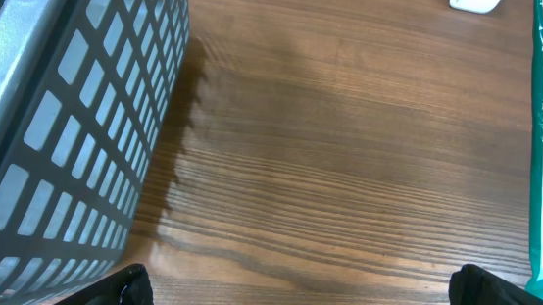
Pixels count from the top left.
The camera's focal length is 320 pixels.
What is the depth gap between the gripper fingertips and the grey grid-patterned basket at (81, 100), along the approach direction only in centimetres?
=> Approximately 11.4 cm
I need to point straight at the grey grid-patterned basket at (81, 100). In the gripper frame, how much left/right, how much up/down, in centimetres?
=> Left: 13.2 cm, up: 2.6 cm
